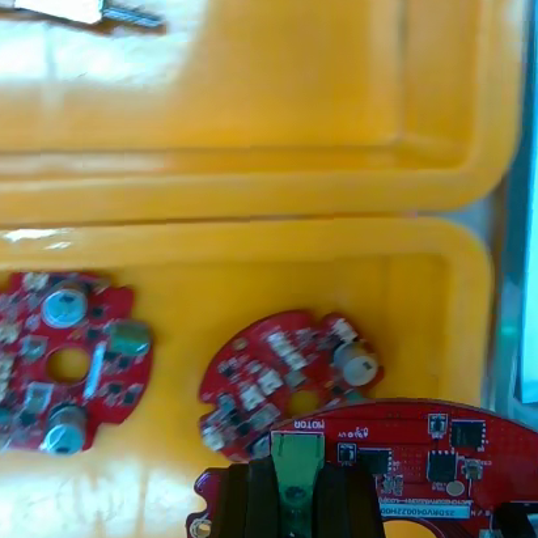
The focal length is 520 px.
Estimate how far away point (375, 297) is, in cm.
25.6
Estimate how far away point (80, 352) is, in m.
0.238
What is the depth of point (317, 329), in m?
0.245
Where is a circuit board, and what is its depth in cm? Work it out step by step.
Pixel: (257, 380)
Edge pixels: (200, 423), (358, 331)
Span in the image = √((358 - 200)² + (423 - 331)²) = 183 px
Real span ≈ 8.7 cm
Depth = focal length · real span / span in the image = 520 · 8.7 / 183 = 24.7 cm
